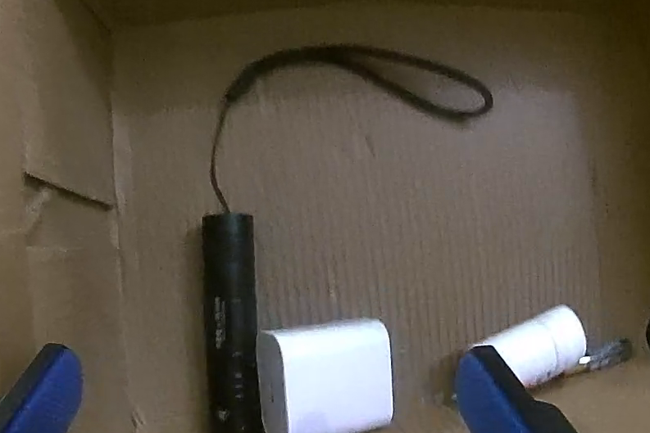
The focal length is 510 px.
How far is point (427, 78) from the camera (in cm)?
20.4
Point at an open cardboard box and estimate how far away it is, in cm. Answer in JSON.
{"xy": [46, 174], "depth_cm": 13.5}
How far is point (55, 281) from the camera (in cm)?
13.4
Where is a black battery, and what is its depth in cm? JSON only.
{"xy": [603, 354], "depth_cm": 18.4}
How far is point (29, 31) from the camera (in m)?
0.125
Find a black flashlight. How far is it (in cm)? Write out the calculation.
Pixel: (230, 326)
Edges: (204, 330), (256, 328)
Apparent span = √((256 - 204)² + (330 - 328)²) = 52 px
Physical span ≈ 1.9 cm
Depth = focal length × physical span / apparent span = 510 × 1.9 / 52 = 18.6 cm
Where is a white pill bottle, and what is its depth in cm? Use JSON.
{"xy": [538, 346], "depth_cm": 16.9}
